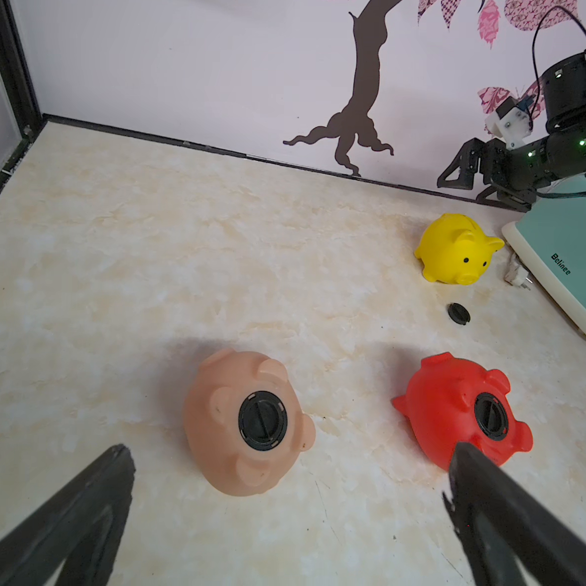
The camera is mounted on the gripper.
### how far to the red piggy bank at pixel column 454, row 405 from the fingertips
30.6 cm

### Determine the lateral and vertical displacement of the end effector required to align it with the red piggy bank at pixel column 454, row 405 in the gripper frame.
17.1 cm right / 17.4 cm down

